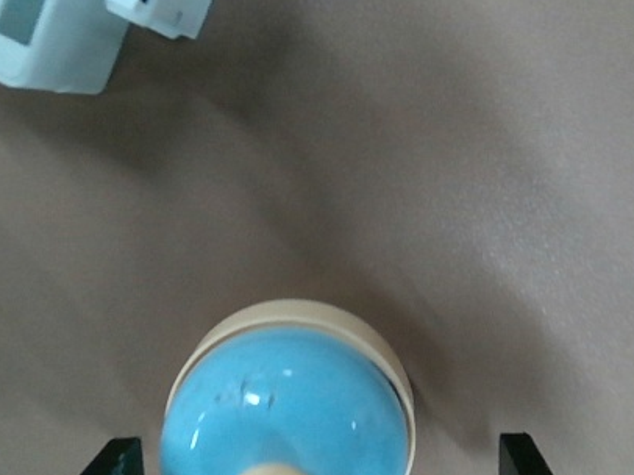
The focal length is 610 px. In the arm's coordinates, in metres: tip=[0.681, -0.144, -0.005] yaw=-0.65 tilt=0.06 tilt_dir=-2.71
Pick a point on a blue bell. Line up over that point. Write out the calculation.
Blue bell: at (283, 436)
Going straight down, the gripper lands at: (321, 446)
Offset right in the picture ≈ -0.004 m
Offset up in the picture ≈ 0.022 m
Picture right, in the arm's axes = (cos(yaw), sin(yaw)) = (cos(-0.65), sin(-0.65)) = (0.796, -0.605)
Picture up, in the arm's axes = (-sin(yaw), cos(yaw)) = (0.605, 0.796)
Move = offset right × picture right + offset up × picture up = -0.004 × (0.796, -0.605) + 0.022 × (0.605, 0.796) = (0.010, 0.020) m
New position = tip + move = (0.681, -0.144) + (0.010, 0.020) = (0.691, -0.124) m
Length of the move = √(0.010² + 0.020²) = 0.022 m
Lined up before the move (within 0.02 m)? 0.022 ≥ 0.02, so no
